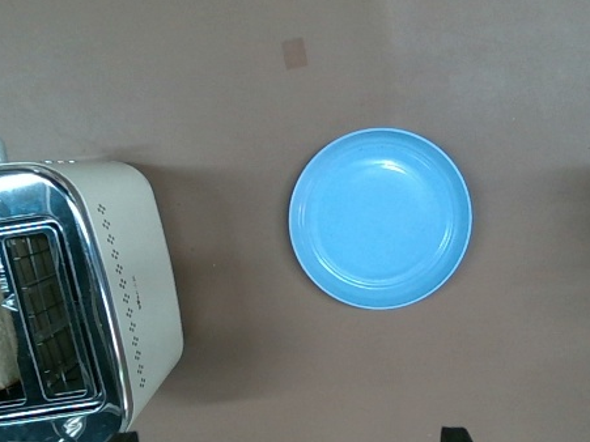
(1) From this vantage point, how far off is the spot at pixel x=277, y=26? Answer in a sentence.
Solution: The depth is 21.8 inches.
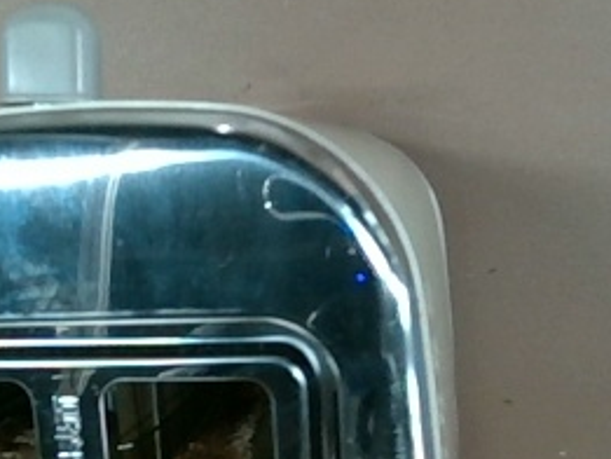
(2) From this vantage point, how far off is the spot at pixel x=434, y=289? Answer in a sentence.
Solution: The depth is 12.7 inches.
